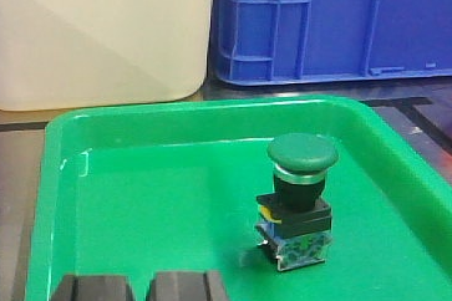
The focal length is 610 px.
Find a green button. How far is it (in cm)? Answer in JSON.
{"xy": [298, 152], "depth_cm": 33.5}
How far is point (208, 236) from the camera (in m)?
0.397
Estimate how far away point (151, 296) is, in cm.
10.4
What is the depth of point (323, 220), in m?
0.351
